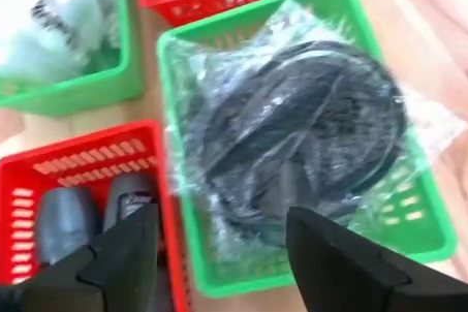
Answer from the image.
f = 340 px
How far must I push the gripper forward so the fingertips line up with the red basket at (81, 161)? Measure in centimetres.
10.8 centimeters
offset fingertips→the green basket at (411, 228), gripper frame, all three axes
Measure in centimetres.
8.9 centimeters right / 2.6 centimeters down / 3.4 centimeters forward
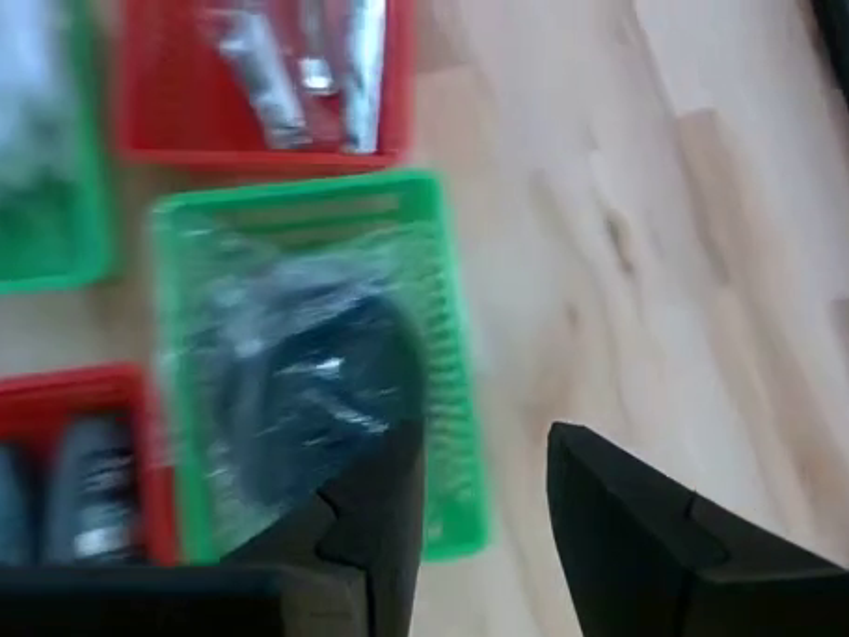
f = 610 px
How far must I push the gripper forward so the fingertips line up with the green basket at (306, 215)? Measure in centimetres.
15.2 centimeters
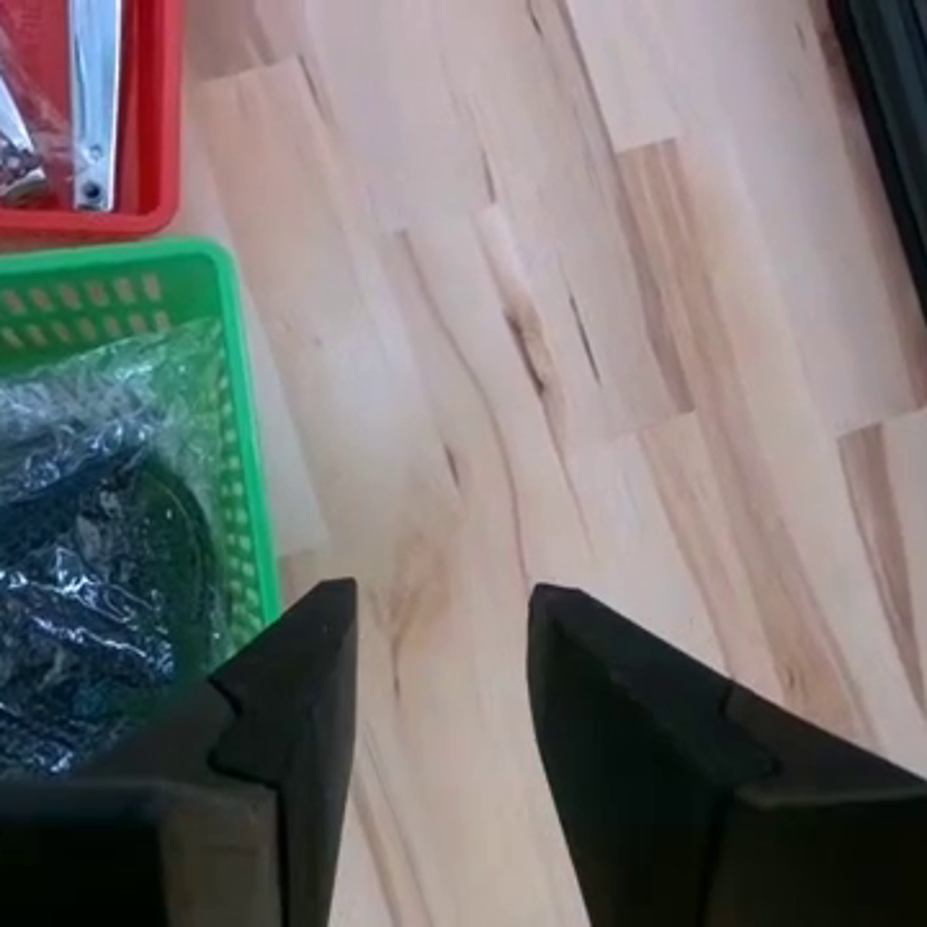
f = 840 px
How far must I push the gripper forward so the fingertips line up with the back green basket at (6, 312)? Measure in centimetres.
11.1 centimeters
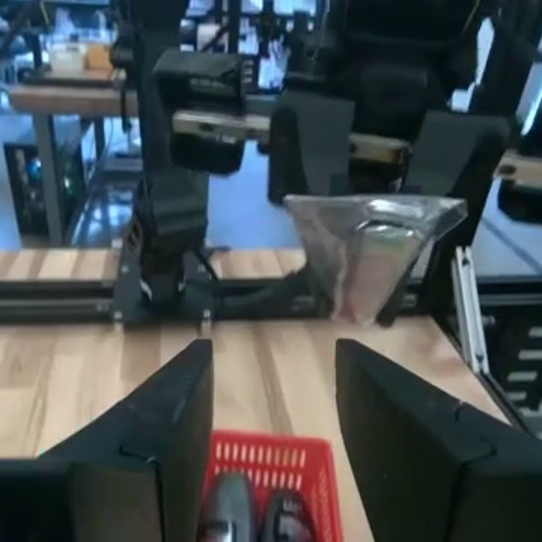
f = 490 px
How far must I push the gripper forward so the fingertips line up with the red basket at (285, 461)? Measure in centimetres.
23.6 centimeters
